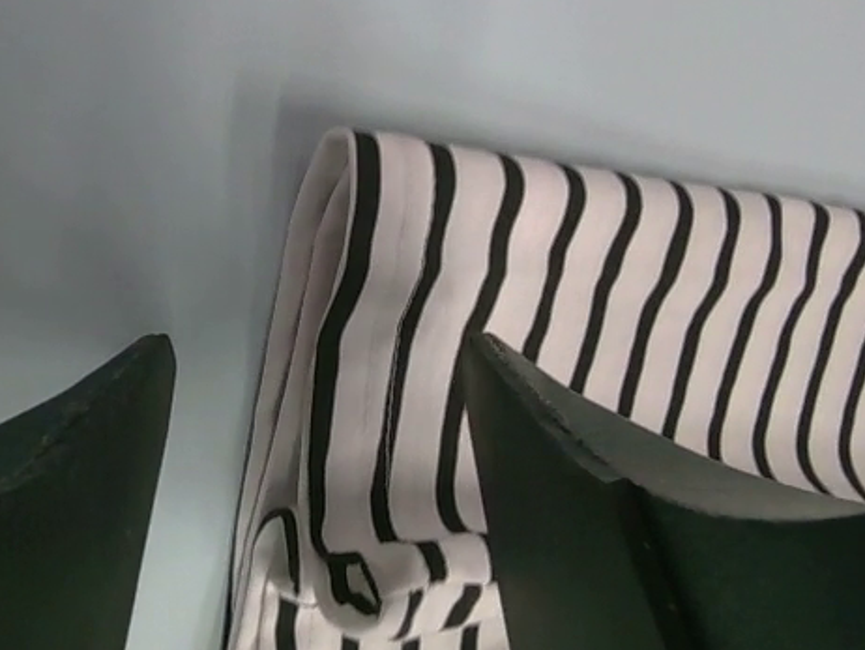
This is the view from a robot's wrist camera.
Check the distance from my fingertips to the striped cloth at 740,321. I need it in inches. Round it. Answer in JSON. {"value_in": 5}
